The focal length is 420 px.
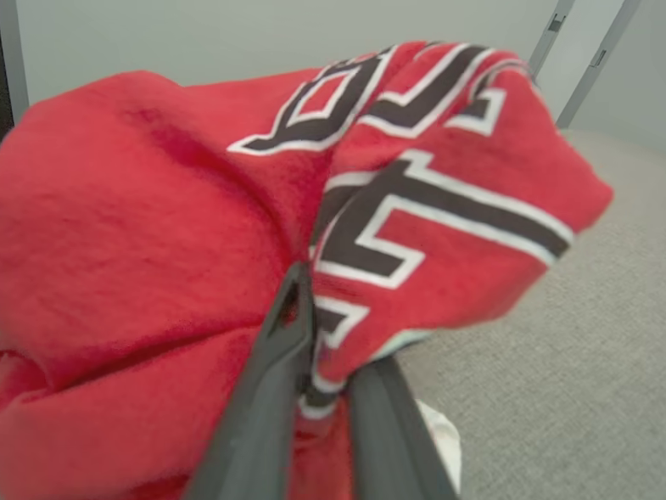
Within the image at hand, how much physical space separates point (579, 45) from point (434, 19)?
0.446 metres

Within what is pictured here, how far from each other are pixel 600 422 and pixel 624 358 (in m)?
0.050

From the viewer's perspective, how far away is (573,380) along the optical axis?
0.586 ft

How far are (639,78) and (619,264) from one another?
83.8cm

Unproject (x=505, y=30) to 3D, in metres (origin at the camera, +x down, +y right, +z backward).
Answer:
(-0.468, 0.365, -0.881)

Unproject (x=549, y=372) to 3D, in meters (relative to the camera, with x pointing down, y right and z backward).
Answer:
(0.053, 0.093, -0.179)

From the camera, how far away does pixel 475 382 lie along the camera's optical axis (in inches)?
6.54

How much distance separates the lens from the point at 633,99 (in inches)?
34.77

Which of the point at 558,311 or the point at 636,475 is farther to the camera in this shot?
the point at 558,311

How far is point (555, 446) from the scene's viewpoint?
151 millimetres

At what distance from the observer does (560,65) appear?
1.001m

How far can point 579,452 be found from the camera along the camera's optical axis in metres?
0.151

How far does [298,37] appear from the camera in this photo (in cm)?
61.4

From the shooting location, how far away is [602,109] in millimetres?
943

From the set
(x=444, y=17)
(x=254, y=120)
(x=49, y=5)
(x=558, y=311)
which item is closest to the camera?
(x=254, y=120)

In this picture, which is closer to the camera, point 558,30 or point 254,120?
point 254,120

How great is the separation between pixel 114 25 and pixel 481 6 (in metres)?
0.666
